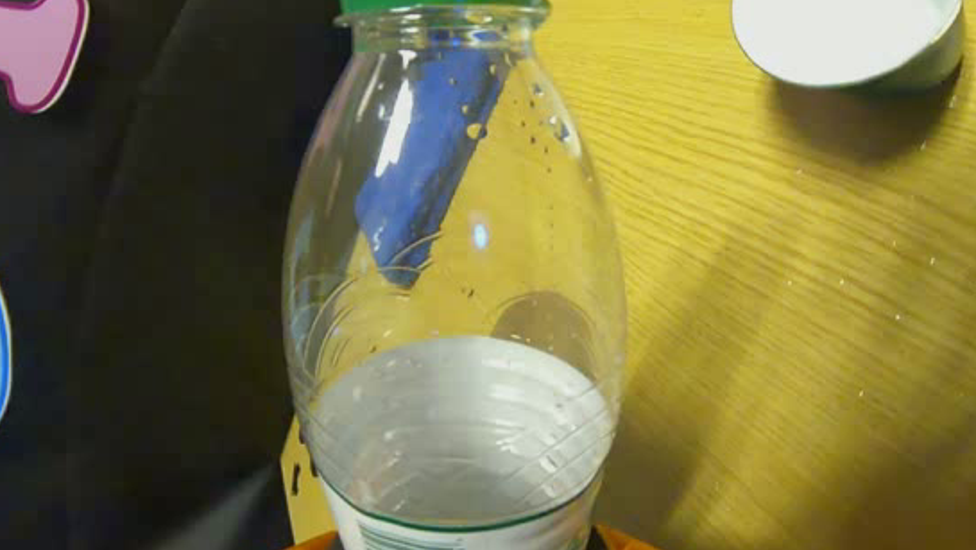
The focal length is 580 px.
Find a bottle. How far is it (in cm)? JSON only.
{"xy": [455, 282], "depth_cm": 7.7}
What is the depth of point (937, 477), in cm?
10.6
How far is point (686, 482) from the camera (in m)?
0.178
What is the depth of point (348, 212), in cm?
7.7
